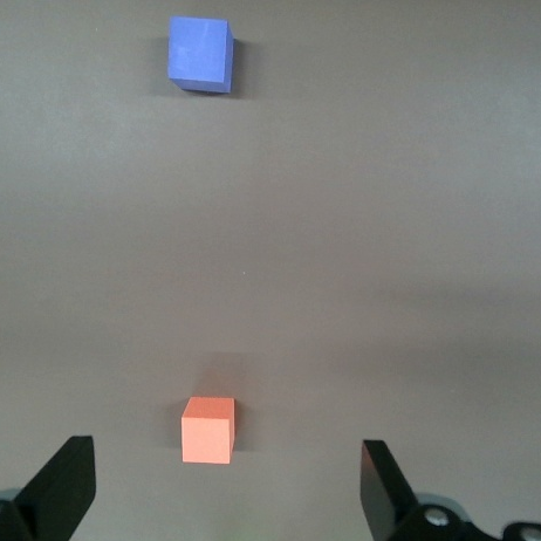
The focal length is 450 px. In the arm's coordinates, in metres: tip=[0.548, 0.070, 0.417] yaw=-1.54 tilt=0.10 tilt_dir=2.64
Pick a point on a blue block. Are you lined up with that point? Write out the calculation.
Blue block: at (200, 49)
Spot straight below the gripper: (266, 263)
Gap right in the image ≈ -0.063 m
Gap up in the image ≈ 0.236 m
Image right, in the arm's axes = (cos(yaw), sin(yaw)) = (cos(-1.54), sin(-1.54)) = (0.031, -1.000)
Image up, in the arm's axes = (-sin(yaw), cos(yaw)) = (1.000, 0.031)
Move = gap right · image right + gap up · image up = -0.063 · (0.031, -1.000) + 0.236 · (1.000, 0.031) = (0.234, 0.070) m
New position = tip + move = (0.548, 0.070) + (0.234, 0.070) = (0.782, 0.140) m
Length of the move = √(0.234² + 0.070²) = 0.244 m
Lined up (within 0.02 m)? 0.244 ≥ 0.02, so no
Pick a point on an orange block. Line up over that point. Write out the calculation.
Orange block: at (207, 420)
Spot straight below the gripper: (266, 263)
Gap right in the image ≈ -0.075 m
Gap up in the image ≈ -0.193 m
Image right, in the arm's axes = (cos(yaw), sin(yaw)) = (cos(-1.54), sin(-1.54)) = (0.031, -1.000)
Image up, in the arm's axes = (-sin(yaw), cos(yaw)) = (1.000, 0.031)
Move = gap right · image right + gap up · image up = -0.075 · (0.031, -1.000) + (-0.193) · (1.000, 0.031) = (-0.195, 0.069) m
New position = tip + move = (0.548, 0.070) + (-0.195, 0.069) = (0.353, 0.139) m
Length of the move = √((-0.195)² + 0.069²) = 0.207 m
Lined up before the move (within 0.02 m)? 0.207 ≥ 0.02, so no
